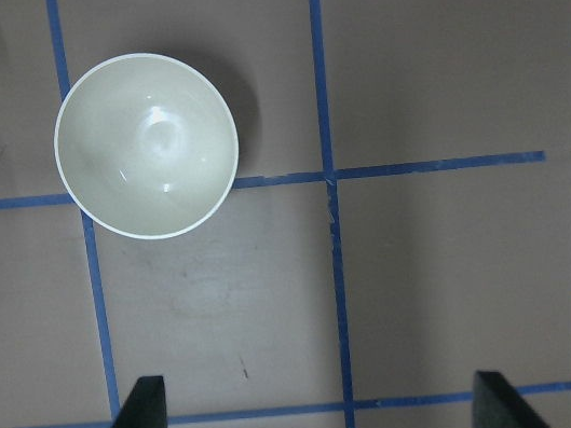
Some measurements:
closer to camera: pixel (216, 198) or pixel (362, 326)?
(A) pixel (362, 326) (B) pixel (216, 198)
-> B
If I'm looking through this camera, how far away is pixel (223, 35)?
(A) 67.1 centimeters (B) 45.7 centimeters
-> B
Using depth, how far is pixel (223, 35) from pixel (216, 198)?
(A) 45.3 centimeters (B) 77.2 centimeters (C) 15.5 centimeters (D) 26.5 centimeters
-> C
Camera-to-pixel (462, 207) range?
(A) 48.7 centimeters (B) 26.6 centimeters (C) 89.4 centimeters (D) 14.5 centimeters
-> A
